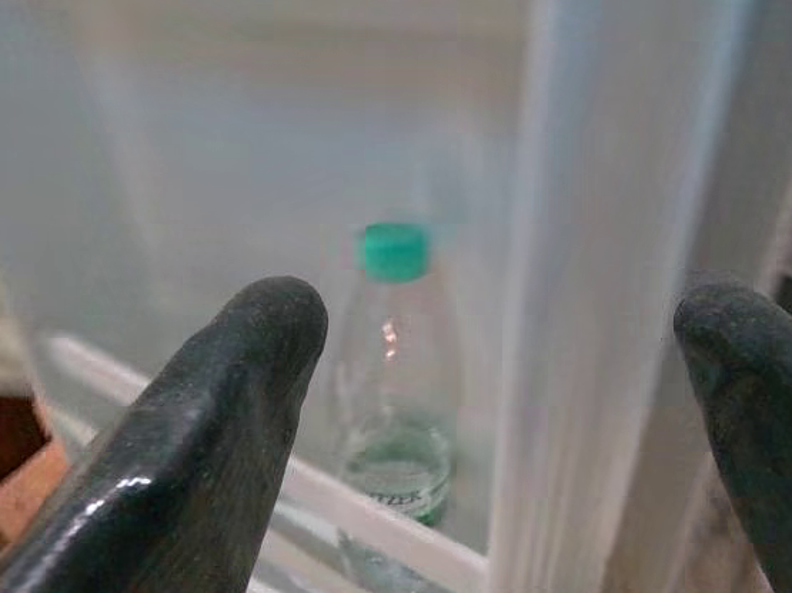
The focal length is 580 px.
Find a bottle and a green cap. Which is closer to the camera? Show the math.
Bottle: at (397, 369), depth ≈ 26.4 cm
Green cap: at (394, 248), depth ≈ 23.2 cm
Comparison: 23.2 < 26.4
Closer: green cap
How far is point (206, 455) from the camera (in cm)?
5.9
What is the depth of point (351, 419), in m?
0.285
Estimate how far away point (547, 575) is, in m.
0.228
